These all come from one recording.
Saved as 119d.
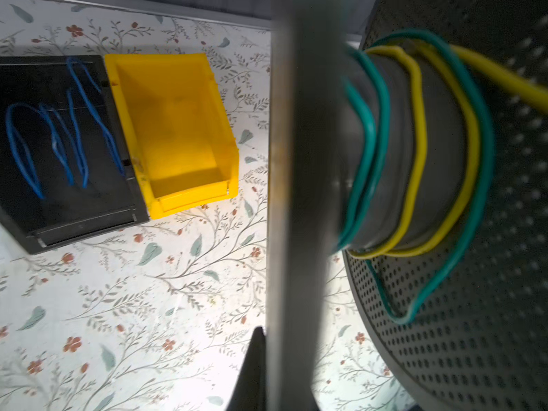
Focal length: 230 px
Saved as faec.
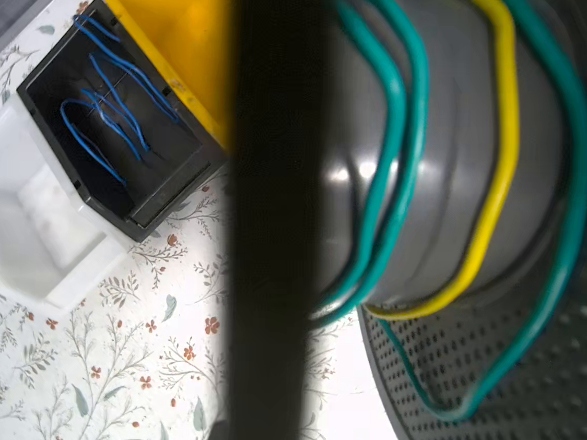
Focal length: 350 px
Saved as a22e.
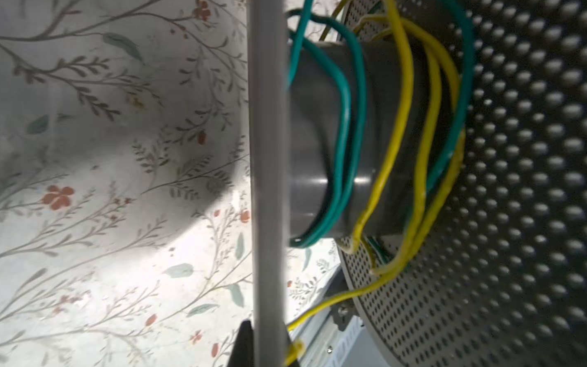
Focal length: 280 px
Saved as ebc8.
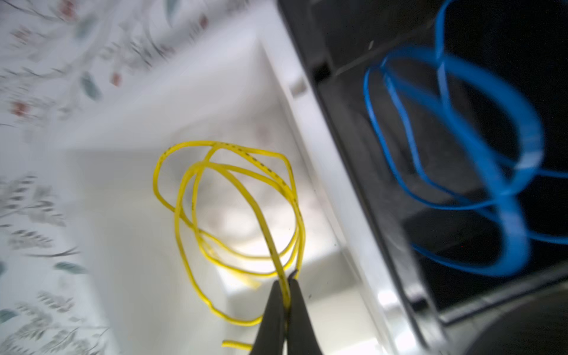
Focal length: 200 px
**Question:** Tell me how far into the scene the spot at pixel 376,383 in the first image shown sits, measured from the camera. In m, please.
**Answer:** 0.408 m

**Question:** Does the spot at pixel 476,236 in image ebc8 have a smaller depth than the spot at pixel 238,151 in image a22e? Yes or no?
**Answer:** yes

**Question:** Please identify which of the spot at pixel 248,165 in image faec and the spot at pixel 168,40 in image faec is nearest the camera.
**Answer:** the spot at pixel 248,165 in image faec

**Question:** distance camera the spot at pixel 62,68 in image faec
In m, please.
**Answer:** 0.322 m

